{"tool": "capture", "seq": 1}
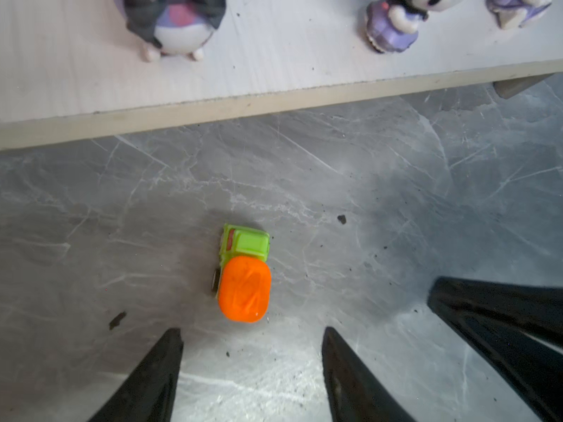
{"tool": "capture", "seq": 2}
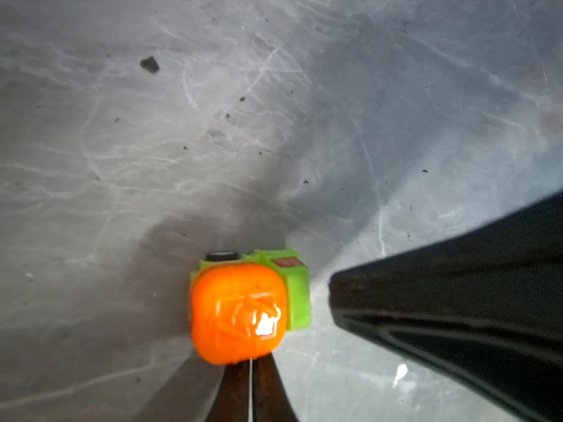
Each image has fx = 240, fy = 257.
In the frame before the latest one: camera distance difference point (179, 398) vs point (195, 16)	2.3 inches
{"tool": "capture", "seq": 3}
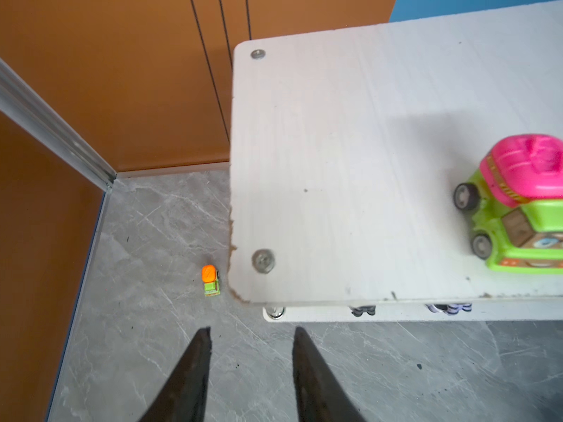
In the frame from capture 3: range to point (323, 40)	7.7 inches
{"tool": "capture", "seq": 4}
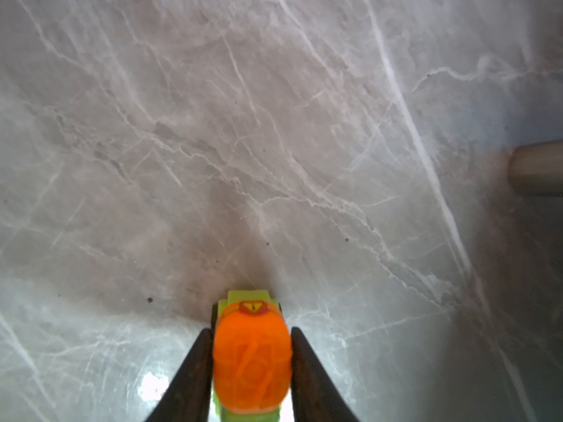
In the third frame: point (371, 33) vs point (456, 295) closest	Point (456, 295)
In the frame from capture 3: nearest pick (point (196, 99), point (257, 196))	Point (257, 196)
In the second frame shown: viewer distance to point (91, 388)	3.0 inches
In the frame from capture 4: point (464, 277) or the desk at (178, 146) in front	The desk at (178, 146)
